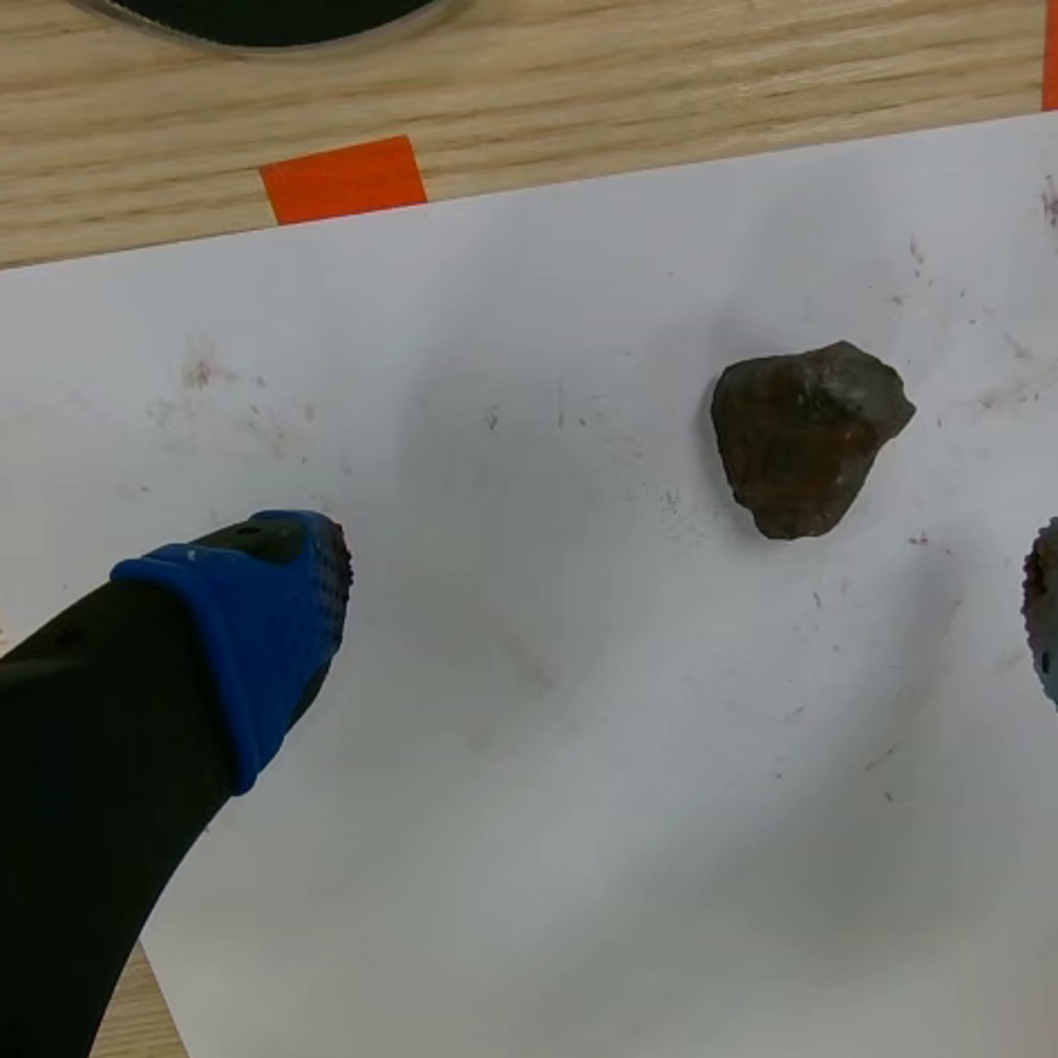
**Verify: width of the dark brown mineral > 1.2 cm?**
yes

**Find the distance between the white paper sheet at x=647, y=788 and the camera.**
about 15.3 cm

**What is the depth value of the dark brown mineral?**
about 11.0 cm

